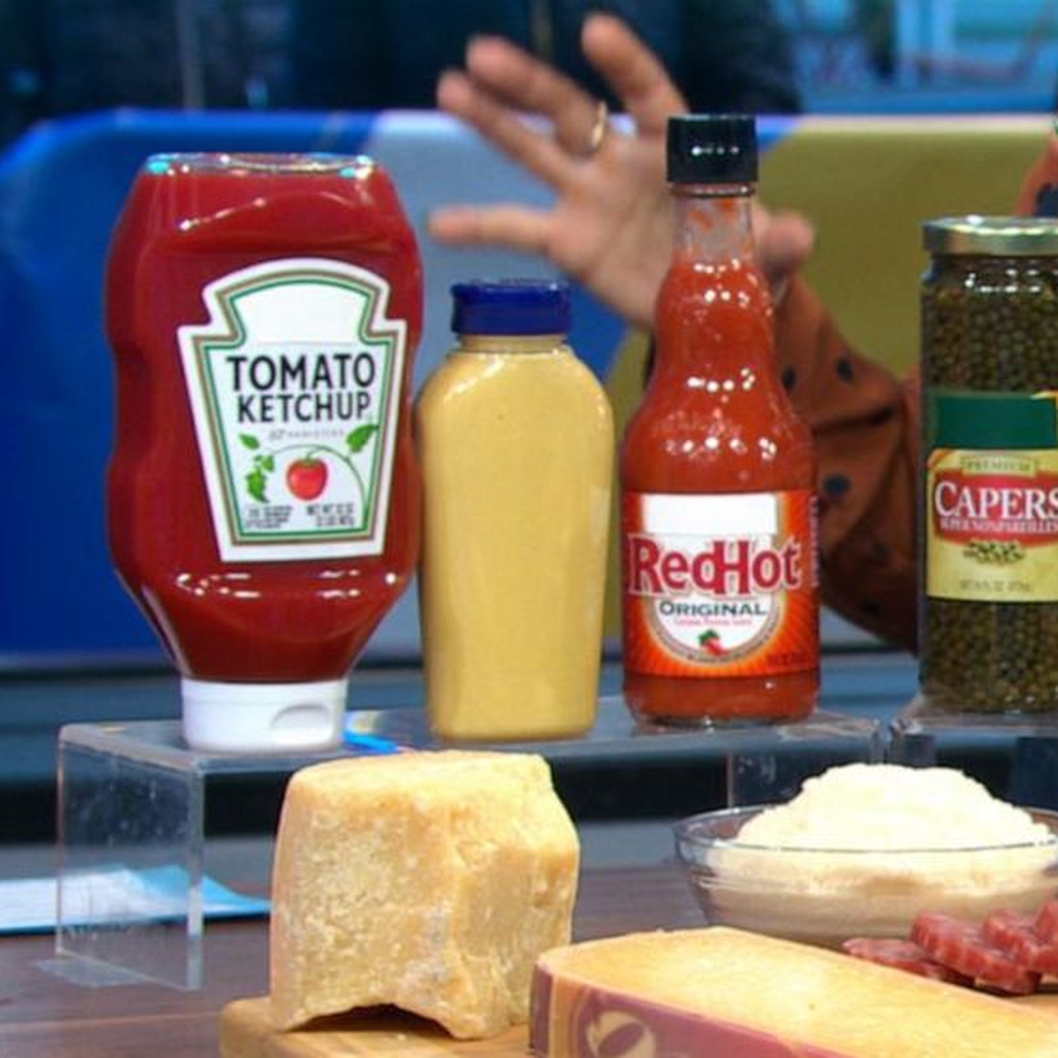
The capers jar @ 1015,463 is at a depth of 149 centimeters.
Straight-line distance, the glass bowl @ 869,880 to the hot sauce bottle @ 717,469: 16 centimeters.
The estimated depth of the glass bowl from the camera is 137 centimeters.
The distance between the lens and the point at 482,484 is 145 centimeters.
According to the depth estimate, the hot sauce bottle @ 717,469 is 146 centimeters from the camera.
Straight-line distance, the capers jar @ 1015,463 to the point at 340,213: 24 centimeters.
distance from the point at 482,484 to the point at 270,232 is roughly 11 centimeters
